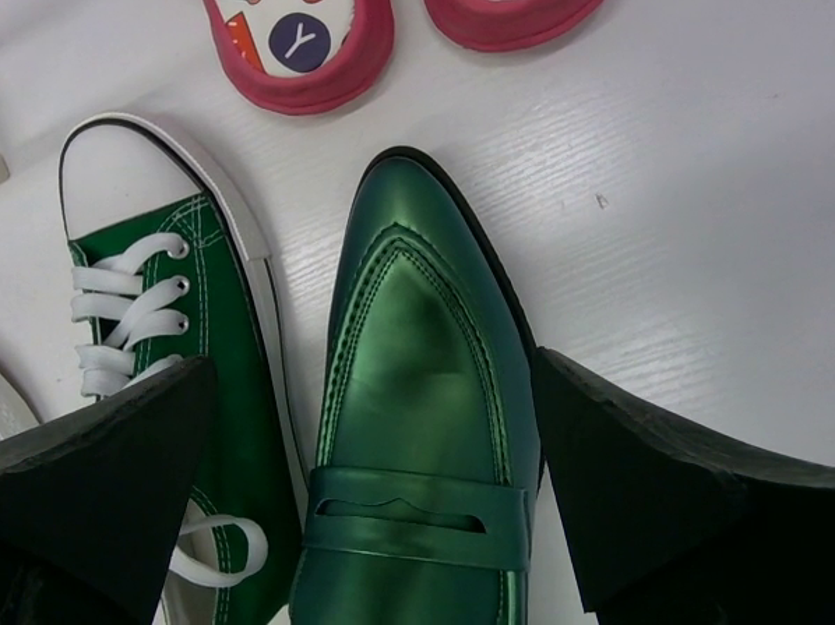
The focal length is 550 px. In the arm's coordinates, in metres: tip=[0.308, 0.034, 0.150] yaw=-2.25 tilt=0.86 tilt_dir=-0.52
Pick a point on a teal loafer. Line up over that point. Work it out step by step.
Teal loafer: at (426, 475)
Spot straight below the gripper: (412, 336)
Offset right in the image ≈ 0.006 m
Offset up in the image ≈ -0.053 m
Image right, in the arm's axes = (cos(yaw), sin(yaw)) = (cos(-2.25), sin(-2.25)) = (-0.628, -0.778)
Image up, in the arm's axes = (-sin(yaw), cos(yaw)) = (0.778, -0.628)
Move = offset right × image right + offset up × image up = 0.006 × (-0.628, -0.778) + (-0.053) × (0.778, -0.628) = (-0.045, 0.029) m
Target = tip + move = (0.308, 0.034) + (-0.045, 0.029) = (0.263, 0.063) m
Length of the move = √((-0.045)² + 0.029²) = 0.054 m
Lined up before moving (within 0.02 m)? 0.054 ≥ 0.02, so no
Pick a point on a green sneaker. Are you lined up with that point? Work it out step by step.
Green sneaker: at (172, 275)
Spot straight below the gripper: (412, 336)
Offset right in the image ≈ -0.110 m
Offset up in the image ≈ 0.026 m
Image right, in the arm's axes = (cos(yaw), sin(yaw)) = (cos(-2.25), sin(-2.25)) = (-0.628, -0.778)
Image up, in the arm's axes = (-sin(yaw), cos(yaw)) = (0.778, -0.628)
Move = offset right × image right + offset up × image up = -0.110 × (-0.628, -0.778) + 0.026 × (0.778, -0.628) = (0.089, 0.069) m
Target = tip + move = (0.308, 0.034) + (0.089, 0.069) = (0.397, 0.103) m
Length of the move = √(0.089² + 0.069²) = 0.113 m
Lined up (within 0.02 m)? 0.113 ≥ 0.02, so no
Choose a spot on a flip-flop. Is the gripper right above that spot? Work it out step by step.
Flip-flop: at (302, 24)
Spot straight below the gripper: (412, 336)
Offset right in the image ≈ -0.046 m
Offset up in the image ≈ 0.130 m
Image right, in the arm's axes = (cos(yaw), sin(yaw)) = (cos(-2.25), sin(-2.25)) = (-0.628, -0.778)
Image up, in the arm's axes = (-sin(yaw), cos(yaw)) = (0.778, -0.628)
Move = offset right × image right + offset up × image up = -0.046 × (-0.628, -0.778) + 0.130 × (0.778, -0.628) = (0.130, -0.046) m
Target = tip + move = (0.308, 0.034) + (0.130, -0.046) = (0.438, -0.012) m
Length of the move = √(0.130² + (-0.046)²) = 0.138 m
Lined up (within 0.02 m)? 0.138 ≥ 0.02, so no
